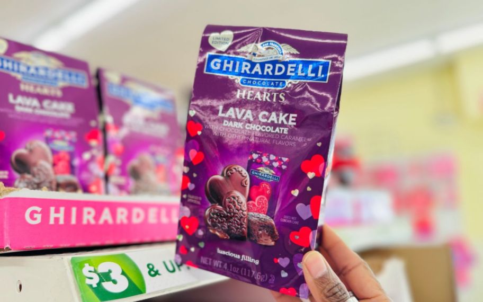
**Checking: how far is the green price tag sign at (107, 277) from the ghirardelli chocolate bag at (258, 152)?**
16 cm

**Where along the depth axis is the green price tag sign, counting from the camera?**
53 cm

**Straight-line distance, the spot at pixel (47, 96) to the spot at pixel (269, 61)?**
22 cm

